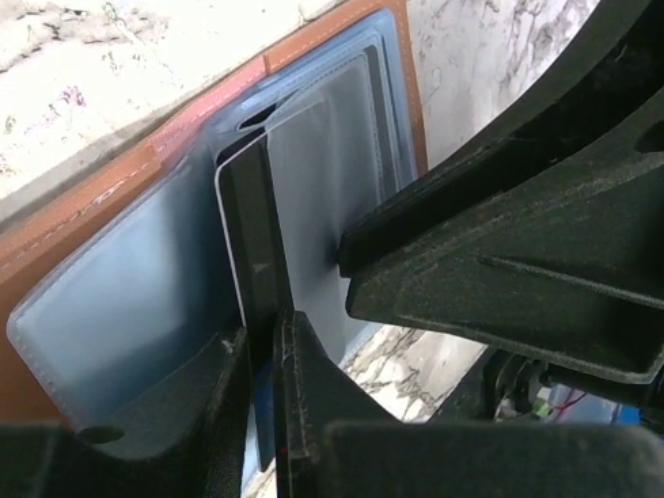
What is the depth value of the spot at column 132, row 349 in millimetres?
Answer:
~124 mm
Distance of the spot at column 25, row 49 from the lens in millimetres?
Answer:
~100 mm
Looking at this photo, what's the depth of the spot at column 474, row 121 in millimetres?
Answer:
~259 mm
How far into the scene is the spot at column 204, row 216, counting from the camera in millimetres?
Answer:
~134 mm
Compare the depth of the spot at column 72, row 310 and the spot at column 242, row 284; which is closer to the camera?
Answer:
The spot at column 72, row 310
Tell me the distance from the viewpoint to the spot at column 576, row 433. I need it in millimetres.
Answer:
~35 mm
